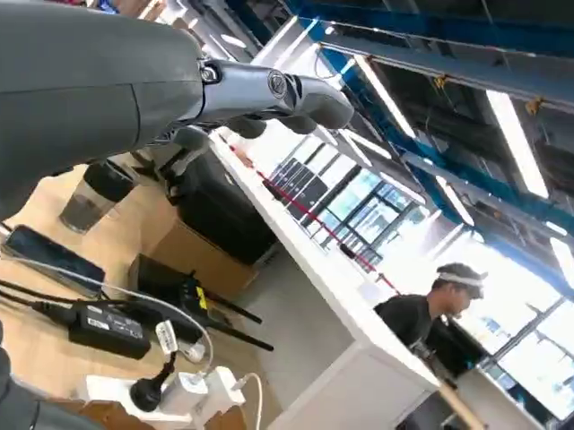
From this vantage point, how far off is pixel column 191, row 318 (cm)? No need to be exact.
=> 63cm.
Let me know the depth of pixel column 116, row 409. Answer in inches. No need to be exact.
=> 13in.
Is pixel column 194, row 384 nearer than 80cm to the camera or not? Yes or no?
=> Yes.
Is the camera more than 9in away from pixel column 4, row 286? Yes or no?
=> Yes.
